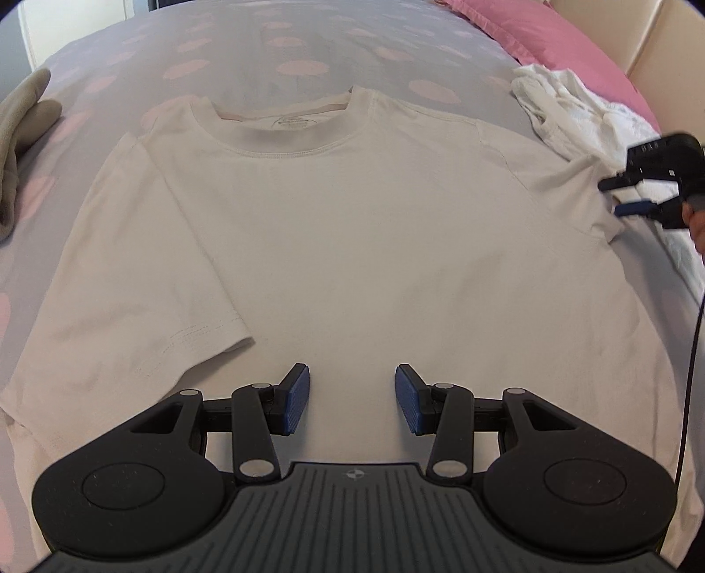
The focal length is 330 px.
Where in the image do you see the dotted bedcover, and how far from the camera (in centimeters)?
[229,48], 38.1 centimeters

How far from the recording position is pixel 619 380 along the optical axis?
7.04 inches

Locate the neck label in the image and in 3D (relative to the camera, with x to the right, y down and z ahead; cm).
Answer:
(290, 123), at (-5.6, -14.6, 25.4)

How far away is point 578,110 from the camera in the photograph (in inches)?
14.20

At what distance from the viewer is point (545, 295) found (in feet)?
0.676

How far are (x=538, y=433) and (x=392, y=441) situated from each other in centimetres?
9.5

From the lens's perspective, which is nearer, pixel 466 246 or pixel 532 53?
pixel 466 246

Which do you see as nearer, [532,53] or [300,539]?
[300,539]

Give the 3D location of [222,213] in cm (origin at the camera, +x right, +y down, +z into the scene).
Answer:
(-8.9, -5.4, 20.4)

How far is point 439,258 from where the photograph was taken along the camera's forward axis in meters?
0.208

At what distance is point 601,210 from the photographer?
0.270m

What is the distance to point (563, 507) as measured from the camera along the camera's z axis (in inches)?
1.61

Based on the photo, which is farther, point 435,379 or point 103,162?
point 103,162

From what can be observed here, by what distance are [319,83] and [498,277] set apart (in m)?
0.292

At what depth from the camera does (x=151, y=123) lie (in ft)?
0.844

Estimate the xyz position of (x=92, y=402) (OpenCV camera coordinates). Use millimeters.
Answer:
(-143, 59, 129)

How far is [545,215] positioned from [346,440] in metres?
0.248

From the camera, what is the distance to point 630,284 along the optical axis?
0.757 ft

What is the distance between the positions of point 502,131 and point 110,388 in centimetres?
43.0

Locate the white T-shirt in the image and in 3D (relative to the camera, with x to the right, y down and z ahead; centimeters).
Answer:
(334,229), at (-1.3, -4.1, 20.8)
